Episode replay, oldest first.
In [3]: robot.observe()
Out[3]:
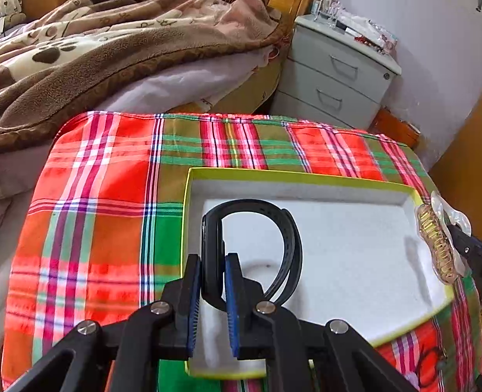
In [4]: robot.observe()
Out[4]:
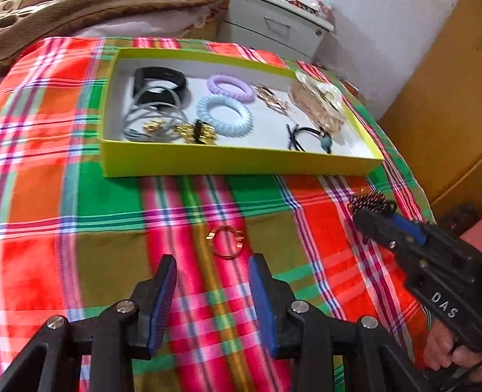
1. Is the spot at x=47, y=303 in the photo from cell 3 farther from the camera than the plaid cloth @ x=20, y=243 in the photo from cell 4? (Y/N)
Y
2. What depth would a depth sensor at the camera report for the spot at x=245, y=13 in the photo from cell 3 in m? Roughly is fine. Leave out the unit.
0.60
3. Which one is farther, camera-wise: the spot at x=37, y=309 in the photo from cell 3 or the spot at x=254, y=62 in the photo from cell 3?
spot at x=254, y=62 in the photo from cell 3
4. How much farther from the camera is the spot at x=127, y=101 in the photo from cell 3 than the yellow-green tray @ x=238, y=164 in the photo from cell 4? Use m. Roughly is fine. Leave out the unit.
0.17
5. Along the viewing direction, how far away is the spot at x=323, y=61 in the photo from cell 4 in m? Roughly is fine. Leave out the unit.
1.05
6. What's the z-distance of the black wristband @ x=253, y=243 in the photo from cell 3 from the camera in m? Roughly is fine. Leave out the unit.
0.19
